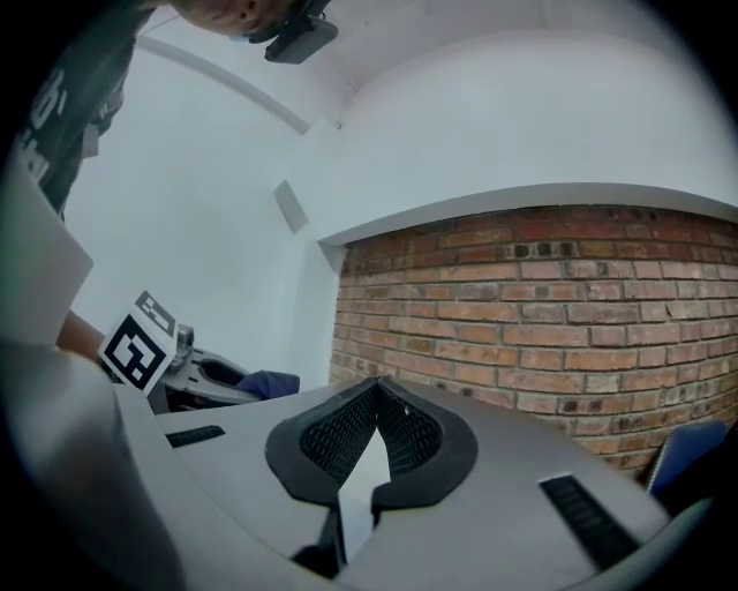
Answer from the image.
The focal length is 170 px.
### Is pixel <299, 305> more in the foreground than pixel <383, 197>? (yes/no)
No.

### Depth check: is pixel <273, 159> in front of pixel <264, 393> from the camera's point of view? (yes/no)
No.

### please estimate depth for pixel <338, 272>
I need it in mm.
856 mm.

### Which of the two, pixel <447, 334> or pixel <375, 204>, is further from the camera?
Pixel <375, 204>.

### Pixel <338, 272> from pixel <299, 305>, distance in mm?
258 mm.

